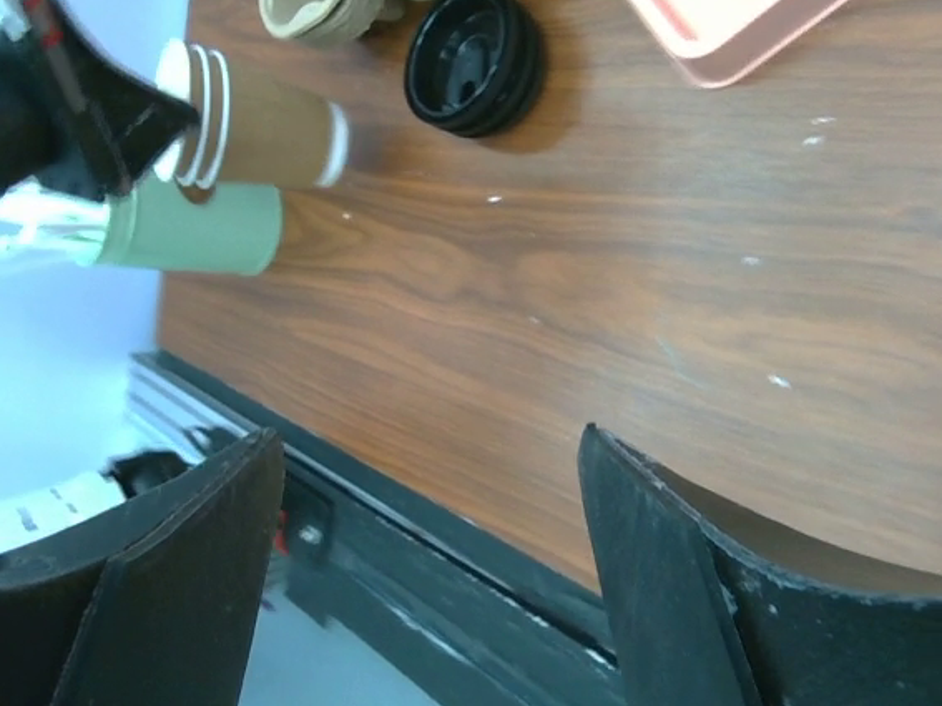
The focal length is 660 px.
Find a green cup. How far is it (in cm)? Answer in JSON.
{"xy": [228, 233], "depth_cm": 57.0}
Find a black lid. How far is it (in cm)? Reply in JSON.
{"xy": [475, 58], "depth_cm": 42.0}
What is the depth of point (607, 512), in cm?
12.7
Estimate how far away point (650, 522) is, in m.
0.102
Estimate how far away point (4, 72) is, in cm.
28.4
